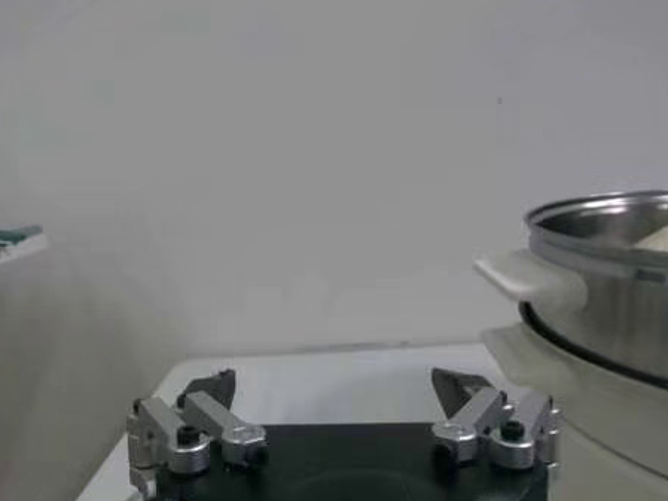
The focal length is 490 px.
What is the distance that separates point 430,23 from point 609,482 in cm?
53.0

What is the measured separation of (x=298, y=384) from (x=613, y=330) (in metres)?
0.407

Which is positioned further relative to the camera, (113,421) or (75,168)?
(113,421)

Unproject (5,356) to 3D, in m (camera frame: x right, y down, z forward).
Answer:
(-0.503, 0.161, 0.713)

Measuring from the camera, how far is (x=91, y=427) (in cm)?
73.6

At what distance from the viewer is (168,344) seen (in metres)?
0.707

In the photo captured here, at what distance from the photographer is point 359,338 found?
701mm

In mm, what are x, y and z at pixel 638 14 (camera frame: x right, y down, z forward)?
(368, -285, 613)

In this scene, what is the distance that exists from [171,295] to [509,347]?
0.495 m

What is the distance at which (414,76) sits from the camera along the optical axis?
62.8cm

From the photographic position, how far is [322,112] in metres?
0.638

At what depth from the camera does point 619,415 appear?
280mm

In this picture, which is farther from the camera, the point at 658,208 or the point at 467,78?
the point at 467,78

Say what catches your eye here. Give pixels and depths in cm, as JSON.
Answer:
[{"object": "steamer", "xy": [662, 299], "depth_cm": 24.9}]

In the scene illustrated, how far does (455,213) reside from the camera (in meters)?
0.664

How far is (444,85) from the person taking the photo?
0.630m

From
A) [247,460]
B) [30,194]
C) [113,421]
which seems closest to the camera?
[247,460]

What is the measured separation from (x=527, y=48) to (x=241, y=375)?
1.810ft
